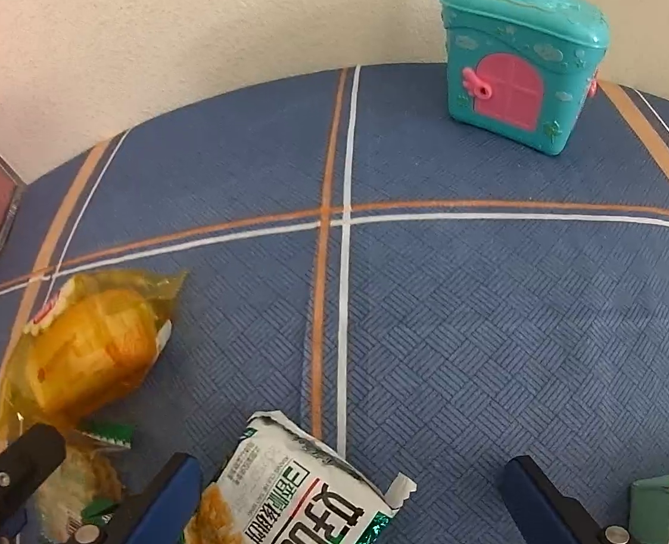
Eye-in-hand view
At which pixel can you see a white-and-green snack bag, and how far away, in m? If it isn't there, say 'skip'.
x=301, y=537, 0.080 m
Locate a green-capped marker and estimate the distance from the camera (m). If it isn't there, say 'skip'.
skip
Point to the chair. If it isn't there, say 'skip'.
skip
